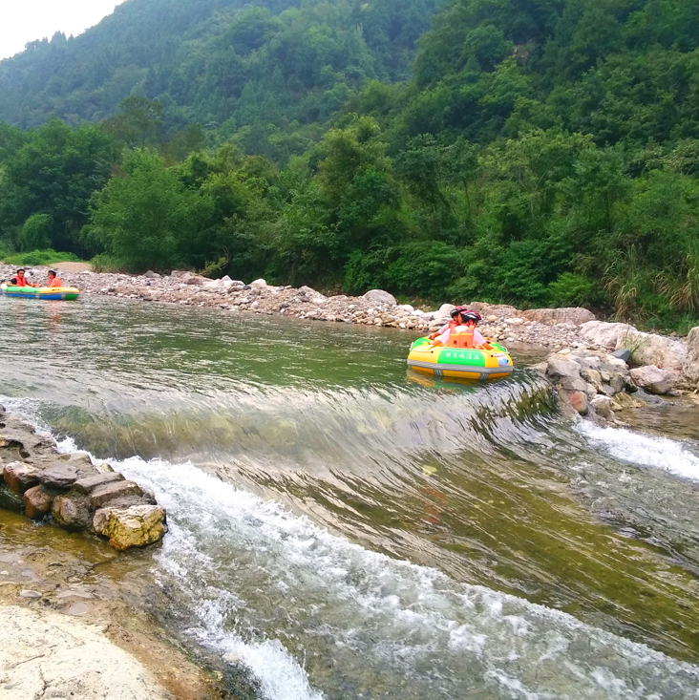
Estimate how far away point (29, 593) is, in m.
3.89
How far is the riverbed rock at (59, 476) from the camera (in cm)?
529.3
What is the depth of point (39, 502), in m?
5.12
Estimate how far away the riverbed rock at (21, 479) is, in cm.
526.6
